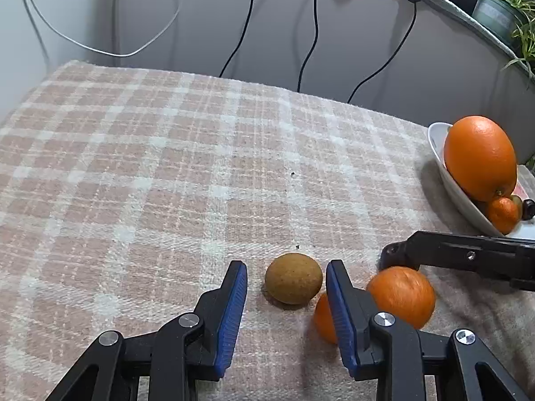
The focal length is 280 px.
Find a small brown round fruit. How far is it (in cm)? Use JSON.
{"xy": [293, 278], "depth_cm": 12.0}
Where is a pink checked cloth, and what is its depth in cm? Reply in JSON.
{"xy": [136, 177], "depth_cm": 15.0}
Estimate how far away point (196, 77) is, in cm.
24.5
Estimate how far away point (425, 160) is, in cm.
27.1
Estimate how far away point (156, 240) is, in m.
0.130
